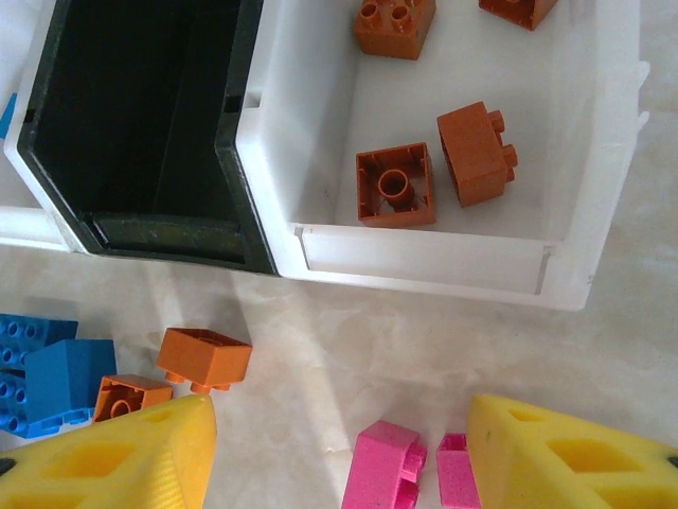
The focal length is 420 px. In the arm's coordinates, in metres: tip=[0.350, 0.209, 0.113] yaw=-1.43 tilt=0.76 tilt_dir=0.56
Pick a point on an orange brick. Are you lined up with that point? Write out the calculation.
Orange brick: at (206, 357)
Going straight down, the gripper lands at: (423, 386)
Error right in the image ≈ -0.093 m
Error up in the image ≈ 0.013 m
Image right, in the arm's axes = (cos(yaw), sin(yaw)) = (cos(-1.43), sin(-1.43)) = (0.140, -0.990)
Image up, in the arm's axes = (-sin(yaw), cos(yaw)) = (0.990, 0.140)
Move = error right × image right + error up × image up = -0.093 × (0.140, -0.990) + 0.013 × (0.990, 0.140) = (0.000, 0.094) m
Target = tip + move = (0.350, 0.209) + (0.000, 0.094) = (0.350, 0.303) m
Length of the move = √(0.000² + 0.094²) = 0.094 m
Lined up (within 0.02 m)? 0.094 ≥ 0.02, so no
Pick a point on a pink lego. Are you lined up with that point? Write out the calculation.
Pink lego: at (389, 455)
Going straight down, the gripper lands at: (423, 386)
Error right in the image ≈ -0.009 m
Error up in the image ≈ -0.023 m
Image right, in the arm's axes = (cos(yaw), sin(yaw)) = (cos(-1.43), sin(-1.43)) = (0.140, -0.990)
Image up, in the arm's axes = (-sin(yaw), cos(yaw)) = (0.990, 0.140)
Move = error right × image right + error up × image up = -0.009 × (0.140, -0.990) + (-0.023) × (0.990, 0.140) = (-0.024, 0.006) m
Target = tip + move = (0.350, 0.209) + (-0.024, 0.006) = (0.326, 0.215) m
Length of the move = √((-0.024)² + 0.006²) = 0.025 m
Lined up (within 0.02 m)? 0.025 ≥ 0.02, so no
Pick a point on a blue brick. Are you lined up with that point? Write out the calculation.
Blue brick: at (65, 371)
Going straight down, the gripper lands at: (423, 386)
Error right in the image ≈ -0.184 m
Error up in the image ≈ 0.006 m
Image right, in the arm's axes = (cos(yaw), sin(yaw)) = (cos(-1.43), sin(-1.43)) = (0.140, -0.990)
Image up, in the arm's axes = (-sin(yaw), cos(yaw)) = (0.990, 0.140)
Move = error right × image right + error up × image up = -0.184 × (0.140, -0.990) + 0.006 × (0.990, 0.140) = (-0.020, 0.183) m
Target = tip + move = (0.350, 0.209) + (-0.020, 0.183) = (0.330, 0.392) m
Length of the move = √((-0.020)² + 0.183²) = 0.184 m
Lined up (within 0.02 m)? 0.184 ≥ 0.02, so no
